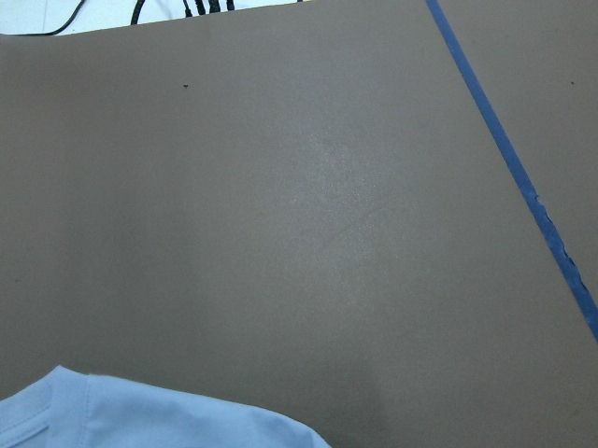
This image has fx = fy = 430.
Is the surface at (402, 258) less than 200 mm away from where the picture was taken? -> No.
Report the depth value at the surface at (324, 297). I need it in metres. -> Roughly 0.253 m.
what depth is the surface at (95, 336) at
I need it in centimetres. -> Roughly 24.3 cm.
